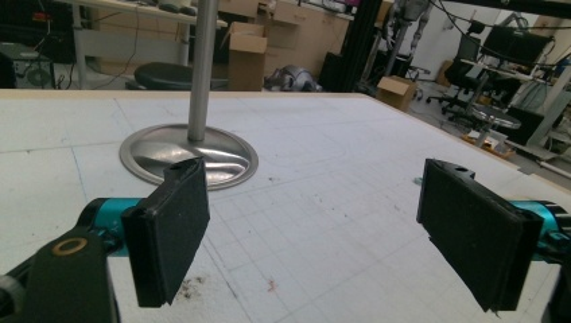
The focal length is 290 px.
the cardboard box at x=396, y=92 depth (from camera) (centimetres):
285.8
